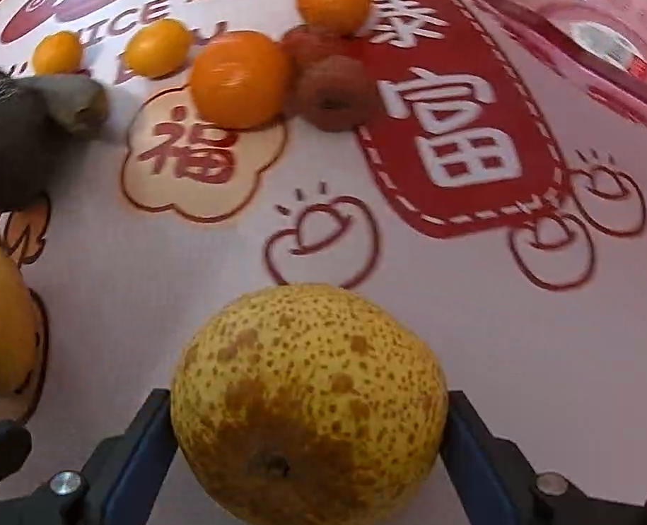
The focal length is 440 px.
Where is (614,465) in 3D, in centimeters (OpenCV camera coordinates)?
(10.7, 7.2, 11.8)

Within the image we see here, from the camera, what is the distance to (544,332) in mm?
140

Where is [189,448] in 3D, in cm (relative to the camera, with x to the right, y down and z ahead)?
(-3.0, 4.2, 8.8)

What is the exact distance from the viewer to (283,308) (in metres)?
0.094

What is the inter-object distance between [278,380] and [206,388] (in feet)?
0.054

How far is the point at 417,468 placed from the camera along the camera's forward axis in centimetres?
8.7

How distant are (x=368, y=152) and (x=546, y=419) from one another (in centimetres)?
12.4

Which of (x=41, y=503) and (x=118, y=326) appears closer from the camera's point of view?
(x=41, y=503)

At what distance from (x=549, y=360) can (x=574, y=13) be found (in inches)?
8.77

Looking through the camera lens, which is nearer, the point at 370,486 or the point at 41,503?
the point at 41,503

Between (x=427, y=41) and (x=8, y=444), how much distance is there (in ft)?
0.807

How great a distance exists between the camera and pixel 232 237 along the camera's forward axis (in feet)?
0.536

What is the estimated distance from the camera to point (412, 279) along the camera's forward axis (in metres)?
0.152

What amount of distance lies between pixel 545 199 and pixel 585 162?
34 millimetres

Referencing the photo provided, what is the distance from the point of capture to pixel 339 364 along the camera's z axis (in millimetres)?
85

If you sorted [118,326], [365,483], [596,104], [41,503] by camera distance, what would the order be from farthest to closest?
[596,104] → [118,326] → [365,483] → [41,503]

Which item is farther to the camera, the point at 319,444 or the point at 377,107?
the point at 377,107

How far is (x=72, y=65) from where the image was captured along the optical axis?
8.17 inches

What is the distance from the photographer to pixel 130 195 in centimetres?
17.6

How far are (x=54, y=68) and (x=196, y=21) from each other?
0.091m

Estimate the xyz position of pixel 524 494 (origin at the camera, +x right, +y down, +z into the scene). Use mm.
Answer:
(40, 45, 69)

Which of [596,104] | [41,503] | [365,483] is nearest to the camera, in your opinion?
[41,503]

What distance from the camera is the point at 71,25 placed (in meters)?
0.248
